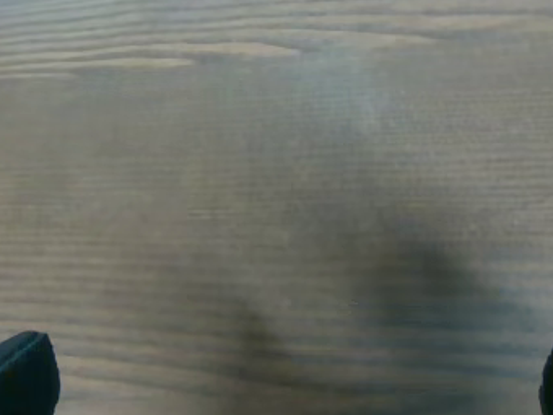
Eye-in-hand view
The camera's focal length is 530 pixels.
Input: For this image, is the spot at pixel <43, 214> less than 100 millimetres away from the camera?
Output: no
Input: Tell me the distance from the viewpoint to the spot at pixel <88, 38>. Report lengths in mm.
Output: Maybe 332 millimetres.
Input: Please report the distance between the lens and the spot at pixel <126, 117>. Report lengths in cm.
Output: About 28.8 centimetres from the camera.
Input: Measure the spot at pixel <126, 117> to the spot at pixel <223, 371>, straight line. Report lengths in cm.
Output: Somewhere around 15.2 centimetres.
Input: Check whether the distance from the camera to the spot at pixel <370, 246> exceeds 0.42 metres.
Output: no
